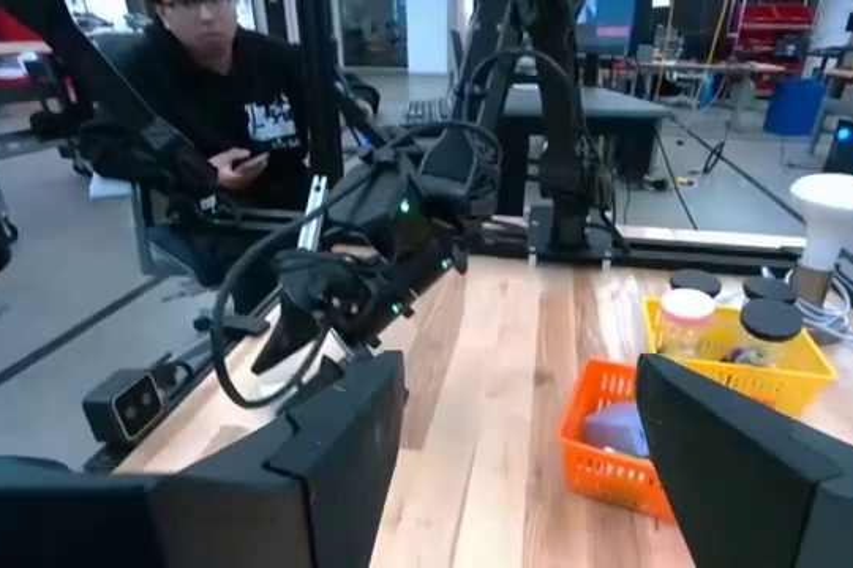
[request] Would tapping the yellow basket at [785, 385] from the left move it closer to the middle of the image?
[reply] no
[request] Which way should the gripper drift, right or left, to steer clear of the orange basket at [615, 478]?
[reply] left
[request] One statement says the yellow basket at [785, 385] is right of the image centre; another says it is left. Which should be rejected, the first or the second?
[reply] the second
